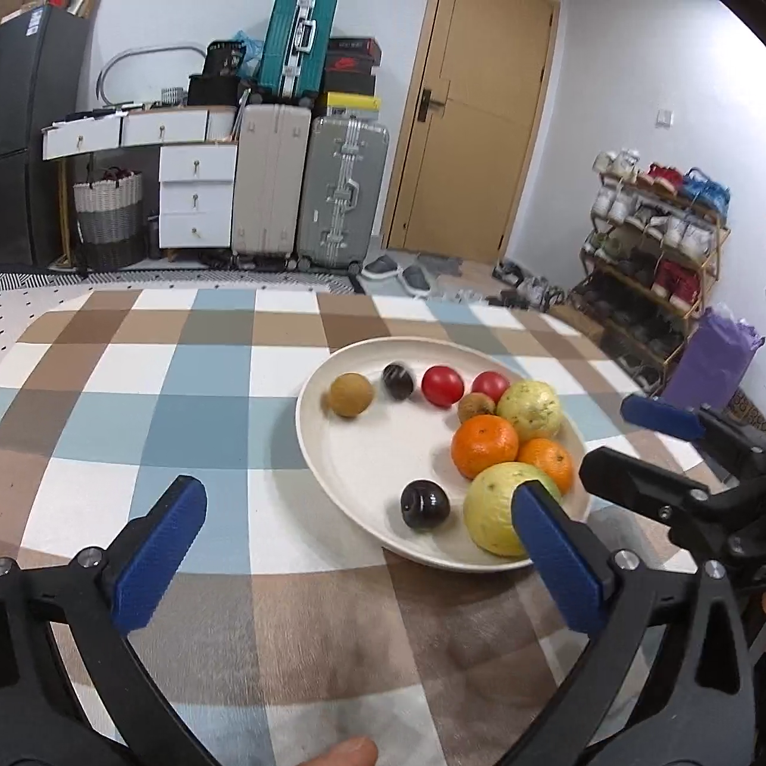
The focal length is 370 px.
Prompt: If a box is put right beside the brown round fruit at (350, 394) on its right-hand side in the picture, is it horizontally closer to the green-yellow guava than the brown round fruit at (350, 394) is?
Response: yes

Prompt: If the brown round fruit at (350, 394) slid into the green-yellow guava, which way would the green-yellow guava get knocked from the camera's view, left or right?
Response: right

